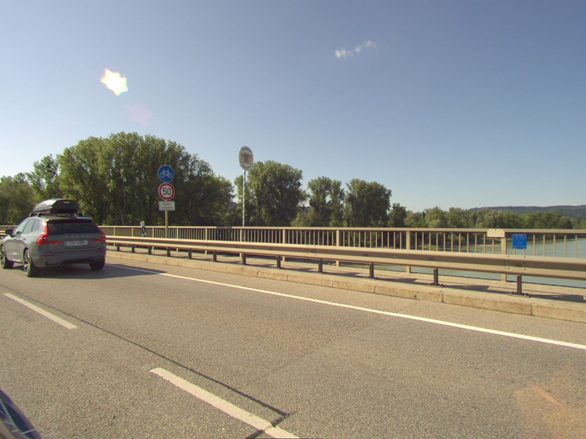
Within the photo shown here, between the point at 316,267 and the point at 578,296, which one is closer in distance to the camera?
the point at 578,296

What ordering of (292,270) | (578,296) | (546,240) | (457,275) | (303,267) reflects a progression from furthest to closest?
(303,267), (292,270), (457,275), (546,240), (578,296)

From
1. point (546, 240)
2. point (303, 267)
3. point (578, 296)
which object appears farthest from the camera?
point (303, 267)

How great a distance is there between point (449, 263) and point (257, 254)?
479cm

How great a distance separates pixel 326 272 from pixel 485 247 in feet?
10.9

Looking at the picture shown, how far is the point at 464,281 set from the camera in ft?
22.9

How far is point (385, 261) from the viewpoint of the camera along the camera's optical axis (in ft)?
23.1

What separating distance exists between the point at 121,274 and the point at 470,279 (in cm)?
855

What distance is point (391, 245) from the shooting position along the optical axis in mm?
8366

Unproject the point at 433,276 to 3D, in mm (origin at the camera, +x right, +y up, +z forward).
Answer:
(2959, -1157, 7757)

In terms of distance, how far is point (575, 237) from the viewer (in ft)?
20.8

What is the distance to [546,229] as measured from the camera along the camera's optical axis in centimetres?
660

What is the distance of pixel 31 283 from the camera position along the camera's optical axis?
8.62 metres

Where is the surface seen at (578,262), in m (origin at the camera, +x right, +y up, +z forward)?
(3.95, -0.58, 5.11)

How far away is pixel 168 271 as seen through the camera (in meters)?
10.3

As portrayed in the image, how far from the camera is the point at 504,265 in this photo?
19.2 ft

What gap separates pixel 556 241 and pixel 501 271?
1.61 meters

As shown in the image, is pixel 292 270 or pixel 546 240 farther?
pixel 292 270

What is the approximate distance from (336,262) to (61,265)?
23.2ft

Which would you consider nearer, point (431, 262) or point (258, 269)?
point (431, 262)

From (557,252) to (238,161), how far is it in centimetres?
868

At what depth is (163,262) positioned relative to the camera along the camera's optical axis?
11.8 meters

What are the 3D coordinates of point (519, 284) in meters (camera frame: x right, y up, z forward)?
(4.09, -1.14, 6.67)
